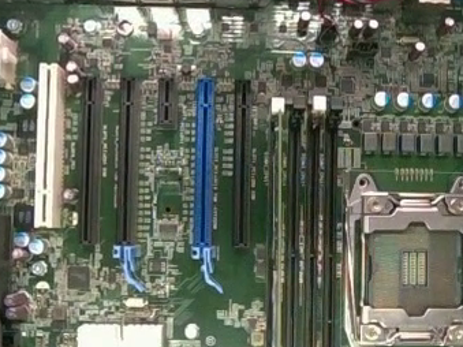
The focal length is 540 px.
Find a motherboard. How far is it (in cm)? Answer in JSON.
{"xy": [280, 198], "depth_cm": 29.6}
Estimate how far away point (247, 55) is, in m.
0.300
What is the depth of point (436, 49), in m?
0.304
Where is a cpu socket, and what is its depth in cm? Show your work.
Position in the image: (413, 271)
Edge pixels: (415, 193), (417, 345)
Apparent size = √((417 − 415)² + (345 − 193)²) = 152 px
Physical size ≈ 8.3 cm
Distance from the camera = focal length × physical size / apparent size = 540 × 8.3 / 152 = 29.5 cm
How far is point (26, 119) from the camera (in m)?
0.291
